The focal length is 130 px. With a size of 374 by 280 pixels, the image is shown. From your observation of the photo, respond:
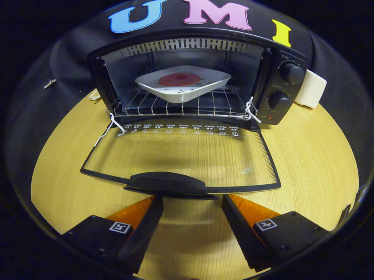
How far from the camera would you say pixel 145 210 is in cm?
10.1

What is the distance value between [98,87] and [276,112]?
0.296 metres

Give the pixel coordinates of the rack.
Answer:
[178, 106]

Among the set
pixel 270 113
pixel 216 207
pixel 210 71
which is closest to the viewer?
pixel 216 207

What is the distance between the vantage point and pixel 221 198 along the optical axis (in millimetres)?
142

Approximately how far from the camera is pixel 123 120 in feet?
0.632

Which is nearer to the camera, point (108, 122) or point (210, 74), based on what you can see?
point (210, 74)

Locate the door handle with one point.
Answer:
(166, 183)

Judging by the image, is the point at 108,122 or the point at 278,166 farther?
the point at 108,122

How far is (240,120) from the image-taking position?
0.172m

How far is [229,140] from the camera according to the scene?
8.09 inches

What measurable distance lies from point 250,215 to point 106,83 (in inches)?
10.52

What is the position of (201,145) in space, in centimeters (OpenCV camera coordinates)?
(2.3, 1.0, 20.0)

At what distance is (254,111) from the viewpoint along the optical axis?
0.181 metres

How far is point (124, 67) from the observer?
190mm

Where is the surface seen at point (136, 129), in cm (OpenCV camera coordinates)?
(-9.6, -2.4, 22.9)

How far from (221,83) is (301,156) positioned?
229 mm

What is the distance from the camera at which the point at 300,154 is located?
18.5 centimetres

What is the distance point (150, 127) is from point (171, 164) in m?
0.097
